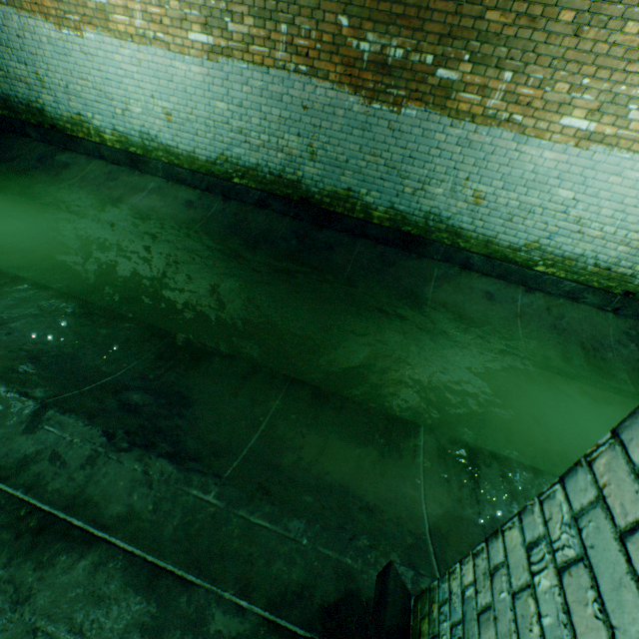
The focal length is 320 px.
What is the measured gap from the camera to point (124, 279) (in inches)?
154

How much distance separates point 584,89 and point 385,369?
152 inches

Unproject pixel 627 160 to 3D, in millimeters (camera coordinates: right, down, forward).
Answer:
(3683, -1904, 3820)

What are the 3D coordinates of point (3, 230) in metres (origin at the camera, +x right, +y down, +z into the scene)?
(-4.24, -1.20, 4.29)

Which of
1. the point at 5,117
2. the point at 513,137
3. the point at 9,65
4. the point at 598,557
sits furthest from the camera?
the point at 5,117

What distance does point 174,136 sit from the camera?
5344mm

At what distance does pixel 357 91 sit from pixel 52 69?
523 centimetres

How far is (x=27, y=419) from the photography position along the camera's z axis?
188cm

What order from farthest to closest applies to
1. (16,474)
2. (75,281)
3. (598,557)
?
(75,281)
(16,474)
(598,557)

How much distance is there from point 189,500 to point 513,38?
5.26m

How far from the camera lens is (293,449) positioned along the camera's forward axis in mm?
2320

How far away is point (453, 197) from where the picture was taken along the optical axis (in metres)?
4.59

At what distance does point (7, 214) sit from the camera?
4.63 metres

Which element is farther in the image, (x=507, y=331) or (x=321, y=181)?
(x=321, y=181)

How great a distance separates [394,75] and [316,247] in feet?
7.88

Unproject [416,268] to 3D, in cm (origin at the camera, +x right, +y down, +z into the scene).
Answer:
(149, -79, 490)

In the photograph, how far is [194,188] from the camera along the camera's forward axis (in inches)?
218

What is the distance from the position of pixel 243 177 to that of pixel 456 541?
550cm

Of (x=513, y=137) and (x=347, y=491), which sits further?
(x=513, y=137)

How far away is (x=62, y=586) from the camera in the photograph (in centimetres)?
135

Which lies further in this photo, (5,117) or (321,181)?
(5,117)

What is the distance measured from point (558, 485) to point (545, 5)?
4.73 meters

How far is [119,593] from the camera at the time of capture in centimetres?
137
